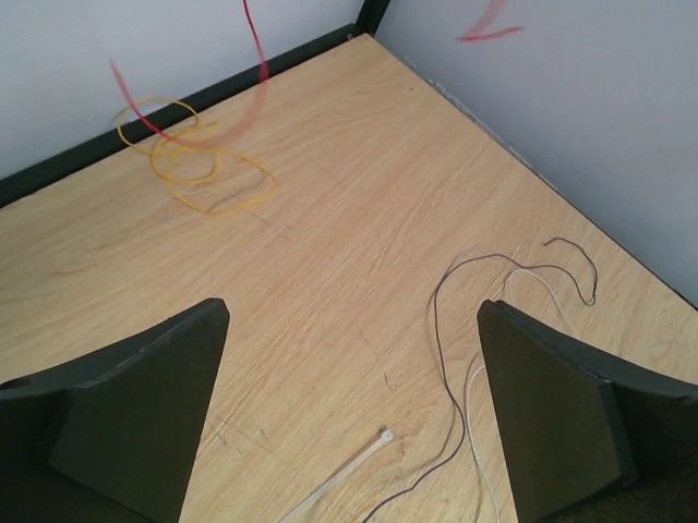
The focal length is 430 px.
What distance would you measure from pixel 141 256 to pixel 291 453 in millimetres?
203

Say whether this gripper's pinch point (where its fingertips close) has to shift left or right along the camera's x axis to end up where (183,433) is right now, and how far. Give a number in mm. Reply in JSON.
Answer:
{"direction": "left", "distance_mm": 37}

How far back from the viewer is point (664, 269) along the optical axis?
67.3cm

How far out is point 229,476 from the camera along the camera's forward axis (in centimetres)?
30.4

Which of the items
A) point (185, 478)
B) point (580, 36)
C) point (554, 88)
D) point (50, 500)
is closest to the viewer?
point (50, 500)

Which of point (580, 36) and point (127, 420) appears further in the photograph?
point (580, 36)

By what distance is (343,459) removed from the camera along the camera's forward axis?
0.337 meters

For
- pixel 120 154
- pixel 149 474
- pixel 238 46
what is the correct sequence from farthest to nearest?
pixel 238 46 > pixel 120 154 > pixel 149 474

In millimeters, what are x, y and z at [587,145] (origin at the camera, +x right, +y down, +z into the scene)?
(359, -173, 632)

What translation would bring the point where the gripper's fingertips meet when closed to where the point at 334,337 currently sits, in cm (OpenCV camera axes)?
(-0.5, 5.0, 23.5)

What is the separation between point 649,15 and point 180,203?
1.906 ft

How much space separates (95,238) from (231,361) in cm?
15.2

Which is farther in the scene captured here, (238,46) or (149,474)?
(238,46)

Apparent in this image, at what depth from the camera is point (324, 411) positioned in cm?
35.0

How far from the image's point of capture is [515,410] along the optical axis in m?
0.114

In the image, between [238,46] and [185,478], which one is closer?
[185,478]

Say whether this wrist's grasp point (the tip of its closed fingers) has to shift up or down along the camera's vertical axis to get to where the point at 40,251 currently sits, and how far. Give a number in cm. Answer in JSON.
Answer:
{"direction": "up", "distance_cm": 2.6}

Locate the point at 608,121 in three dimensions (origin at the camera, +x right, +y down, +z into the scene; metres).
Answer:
(0.369, -0.198, 0.597)

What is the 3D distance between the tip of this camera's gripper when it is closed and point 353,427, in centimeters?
23.6

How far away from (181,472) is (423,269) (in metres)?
0.373

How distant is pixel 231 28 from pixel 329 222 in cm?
24.5

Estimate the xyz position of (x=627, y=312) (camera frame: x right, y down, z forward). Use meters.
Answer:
(0.362, 0.066, 0.545)

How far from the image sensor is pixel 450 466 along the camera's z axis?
0.365m

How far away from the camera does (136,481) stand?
8.9 cm

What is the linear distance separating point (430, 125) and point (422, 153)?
6.0 cm

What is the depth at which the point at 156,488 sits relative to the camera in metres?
0.098

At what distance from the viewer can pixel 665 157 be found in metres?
0.582
